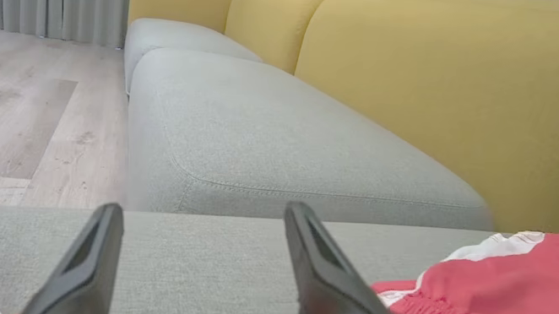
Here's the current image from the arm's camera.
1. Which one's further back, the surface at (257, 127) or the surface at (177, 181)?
The surface at (257, 127).
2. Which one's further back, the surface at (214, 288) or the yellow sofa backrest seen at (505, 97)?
The yellow sofa backrest seen at (505, 97).
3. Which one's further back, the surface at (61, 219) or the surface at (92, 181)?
The surface at (92, 181).
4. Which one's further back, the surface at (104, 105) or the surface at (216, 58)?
The surface at (104, 105).
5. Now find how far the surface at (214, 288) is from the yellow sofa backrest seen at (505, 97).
Approximately 725mm.
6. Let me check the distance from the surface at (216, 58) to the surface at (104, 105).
Approximately 738mm.
